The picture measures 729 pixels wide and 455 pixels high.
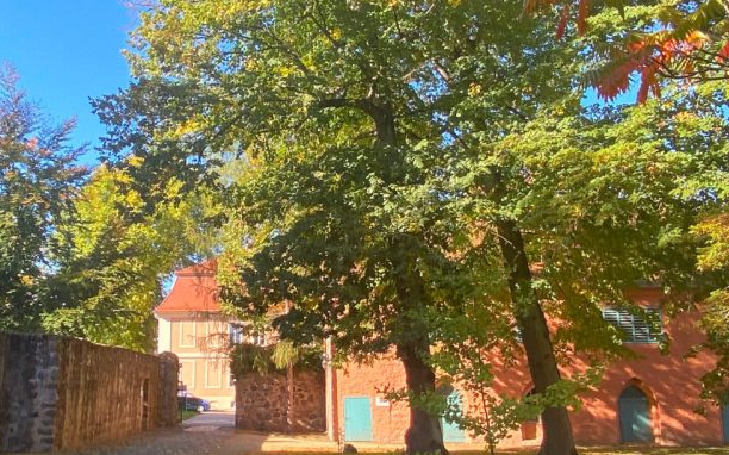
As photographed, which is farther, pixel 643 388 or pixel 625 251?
pixel 643 388

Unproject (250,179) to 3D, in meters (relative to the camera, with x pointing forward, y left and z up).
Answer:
(16.45, 2.32, 0.98)

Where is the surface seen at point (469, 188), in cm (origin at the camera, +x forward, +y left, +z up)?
(1359, -167, 65)

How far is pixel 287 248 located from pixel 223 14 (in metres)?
4.47

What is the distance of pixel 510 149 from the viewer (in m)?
12.7

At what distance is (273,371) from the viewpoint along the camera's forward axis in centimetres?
3074

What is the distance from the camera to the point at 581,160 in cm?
1208

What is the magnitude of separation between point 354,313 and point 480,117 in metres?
4.21

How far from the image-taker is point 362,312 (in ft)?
49.7

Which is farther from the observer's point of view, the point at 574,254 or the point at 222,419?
the point at 222,419

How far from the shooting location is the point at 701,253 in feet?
40.1

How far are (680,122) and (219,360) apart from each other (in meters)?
42.7

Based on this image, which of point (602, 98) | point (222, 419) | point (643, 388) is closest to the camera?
point (602, 98)

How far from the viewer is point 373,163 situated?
14492mm

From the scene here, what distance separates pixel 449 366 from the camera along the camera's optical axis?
7.82m

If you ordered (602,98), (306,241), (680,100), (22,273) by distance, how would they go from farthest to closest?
(22,273)
(306,241)
(680,100)
(602,98)

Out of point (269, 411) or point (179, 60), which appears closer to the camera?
point (179, 60)

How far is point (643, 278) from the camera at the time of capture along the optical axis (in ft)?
58.2

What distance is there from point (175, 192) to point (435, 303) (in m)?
5.35

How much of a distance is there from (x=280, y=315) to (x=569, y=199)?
640 centimetres

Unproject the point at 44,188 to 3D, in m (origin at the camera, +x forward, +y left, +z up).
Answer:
(24.19, 9.82, 1.16)

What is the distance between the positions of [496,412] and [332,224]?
7.59m

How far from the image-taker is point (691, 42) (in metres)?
4.25
